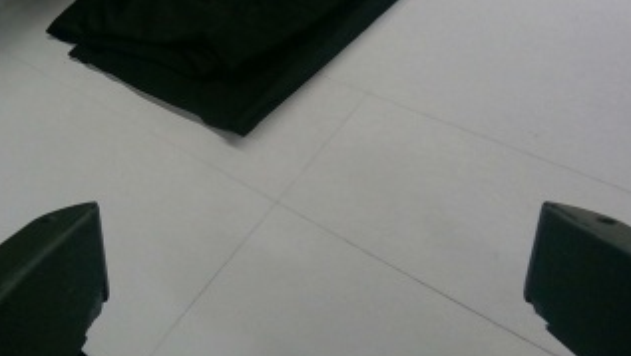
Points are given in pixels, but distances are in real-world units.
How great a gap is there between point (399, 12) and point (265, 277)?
0.216 metres

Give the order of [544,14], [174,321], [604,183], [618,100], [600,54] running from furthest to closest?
[544,14] → [600,54] → [618,100] → [604,183] → [174,321]

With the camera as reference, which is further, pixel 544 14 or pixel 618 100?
pixel 544 14

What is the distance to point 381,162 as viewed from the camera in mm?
235

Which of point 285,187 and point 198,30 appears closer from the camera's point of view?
point 285,187

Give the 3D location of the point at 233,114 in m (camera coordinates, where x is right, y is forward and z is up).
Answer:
(-0.048, 0.251, 0.037)

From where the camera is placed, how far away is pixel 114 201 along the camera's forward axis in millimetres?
226

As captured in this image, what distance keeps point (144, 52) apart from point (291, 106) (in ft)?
0.360

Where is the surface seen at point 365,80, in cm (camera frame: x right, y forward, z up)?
(3.0, 27.4, 6.0)

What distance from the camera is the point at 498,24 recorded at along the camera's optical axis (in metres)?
0.302

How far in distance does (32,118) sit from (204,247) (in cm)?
16.1

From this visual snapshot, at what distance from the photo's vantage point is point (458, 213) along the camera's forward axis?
0.706 ft

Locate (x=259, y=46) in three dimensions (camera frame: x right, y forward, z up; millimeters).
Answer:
(-35, 268, 81)

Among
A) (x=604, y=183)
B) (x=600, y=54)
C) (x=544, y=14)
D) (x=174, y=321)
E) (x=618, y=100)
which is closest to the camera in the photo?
(x=174, y=321)

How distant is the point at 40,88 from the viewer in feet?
0.934

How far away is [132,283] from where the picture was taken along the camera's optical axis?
197 millimetres

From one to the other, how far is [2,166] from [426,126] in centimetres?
25.2

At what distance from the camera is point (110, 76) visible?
0.289 meters

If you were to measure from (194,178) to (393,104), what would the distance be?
0.123 m

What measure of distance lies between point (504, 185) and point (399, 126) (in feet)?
0.207

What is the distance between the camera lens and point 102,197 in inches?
8.97

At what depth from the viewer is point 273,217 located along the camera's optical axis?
21.6 cm

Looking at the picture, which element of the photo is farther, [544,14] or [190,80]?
[544,14]
